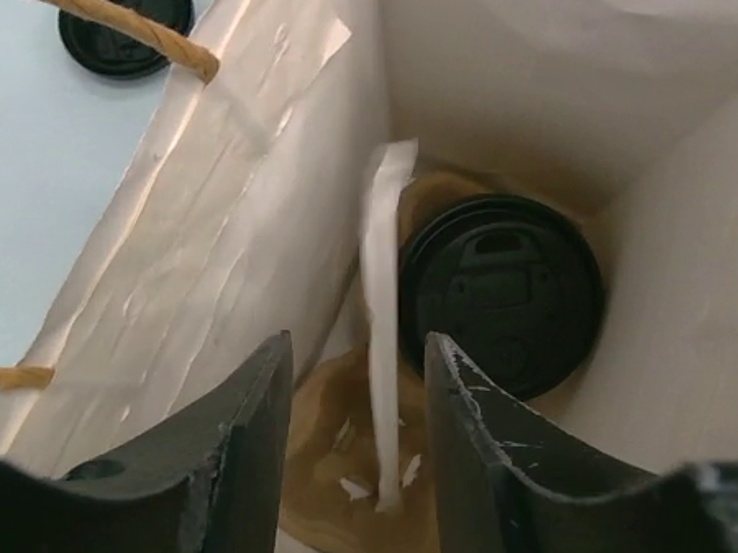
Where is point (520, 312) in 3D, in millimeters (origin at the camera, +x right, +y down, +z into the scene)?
(61, 15, 258)

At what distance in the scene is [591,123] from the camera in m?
0.223

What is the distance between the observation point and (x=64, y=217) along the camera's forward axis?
1.390 feet

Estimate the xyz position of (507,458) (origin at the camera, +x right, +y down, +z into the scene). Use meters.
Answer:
(0.017, 0.023, 0.080)

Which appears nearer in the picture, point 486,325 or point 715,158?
point 715,158

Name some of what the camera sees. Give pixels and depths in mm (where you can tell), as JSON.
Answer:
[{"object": "black lid", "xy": [499, 291], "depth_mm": 257}, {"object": "white wrapped straw", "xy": [389, 320]}]

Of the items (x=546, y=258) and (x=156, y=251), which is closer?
(x=156, y=251)

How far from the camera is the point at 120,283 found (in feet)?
0.470

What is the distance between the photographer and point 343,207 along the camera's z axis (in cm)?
27.5

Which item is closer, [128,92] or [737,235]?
[737,235]

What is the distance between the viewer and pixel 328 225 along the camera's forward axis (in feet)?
0.870

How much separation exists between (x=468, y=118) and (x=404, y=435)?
0.181 m

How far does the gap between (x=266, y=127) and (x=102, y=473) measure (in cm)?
11.8

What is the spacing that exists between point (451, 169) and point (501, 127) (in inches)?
3.40

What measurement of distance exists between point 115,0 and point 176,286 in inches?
13.87

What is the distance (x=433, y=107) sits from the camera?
0.271m

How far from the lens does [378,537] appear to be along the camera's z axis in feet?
1.106

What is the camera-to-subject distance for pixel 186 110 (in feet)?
0.462
